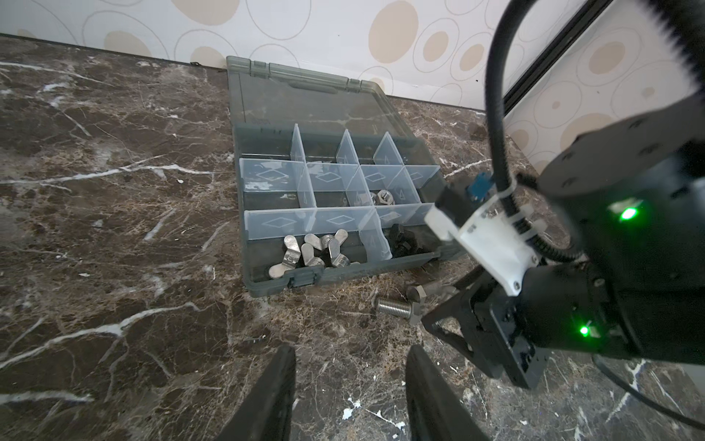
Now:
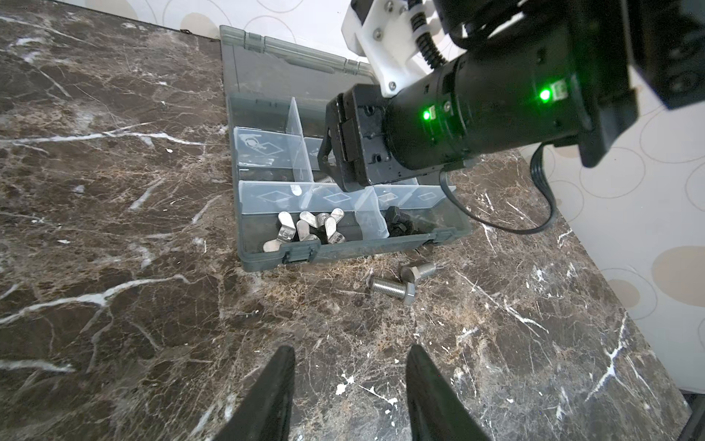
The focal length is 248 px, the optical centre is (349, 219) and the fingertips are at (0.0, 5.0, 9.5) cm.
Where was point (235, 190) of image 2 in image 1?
[241, 218]
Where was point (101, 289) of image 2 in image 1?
[118, 319]
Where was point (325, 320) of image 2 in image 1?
[331, 343]
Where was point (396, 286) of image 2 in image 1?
[401, 306]
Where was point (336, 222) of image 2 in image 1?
[340, 243]
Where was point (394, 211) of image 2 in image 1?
[397, 229]
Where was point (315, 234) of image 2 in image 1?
[320, 256]
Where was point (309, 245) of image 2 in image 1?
[313, 270]
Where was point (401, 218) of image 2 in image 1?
[405, 235]
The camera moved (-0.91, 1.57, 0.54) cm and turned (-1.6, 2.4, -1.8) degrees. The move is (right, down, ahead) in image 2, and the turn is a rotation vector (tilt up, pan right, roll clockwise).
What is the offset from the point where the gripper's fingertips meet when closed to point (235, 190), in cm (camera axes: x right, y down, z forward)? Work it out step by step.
In image 1: (241, 218)
Lens distortion: small
With the camera's turn undone = (241, 218) rotated by (1.6, -2.4, 1.8) degrees = (229, 207)
Parallax in y = 207 − 190 = 17 px
Pixels from centre = 207 − 219 = -12 px
Depth = (focal length × move down − pixels from centre × move ahead) ÷ parallax = (248 × 1.57 − (-12) × 0.54) ÷ 17 = (389.36 − (-6.48)) ÷ 17 = 395.84 ÷ 17 = 23.3 cm
Right of the camera ≈ -10.7 cm
Down from the camera ≈ -2.5 cm
Offset = (right, down, depth) − fingertips = (-10.7, -2.5, 23.3) − (0.0, 5.0, 9.5) = (-10.7, -7.5, 13.8) cm
Would the fingertips close on that exact spot? no
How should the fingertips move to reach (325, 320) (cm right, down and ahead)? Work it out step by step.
In image 1: (331, 343)
Lens distortion: small, but non-square pixels can throw off triangulation
Depth ≈ 25.8 cm
Right of the camera ≈ -2.5 cm
Down from the camera ≈ 9.9 cm
Offset = (right, down, depth) − fingertips = (-2.5, 9.9, 25.8) − (0.0, 5.0, 9.5) = (-2.5, 4.9, 16.3) cm
Would the fingertips close on that exact spot? no
